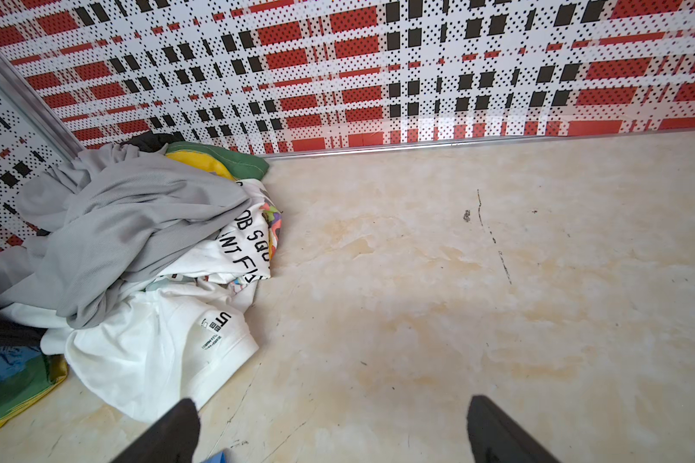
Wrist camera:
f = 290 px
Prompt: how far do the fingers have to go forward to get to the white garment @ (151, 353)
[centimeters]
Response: 16.3 cm

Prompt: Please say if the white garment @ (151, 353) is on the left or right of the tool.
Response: left

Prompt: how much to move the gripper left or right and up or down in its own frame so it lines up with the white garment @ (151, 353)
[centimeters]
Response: left 18.8 cm, down 13.5 cm

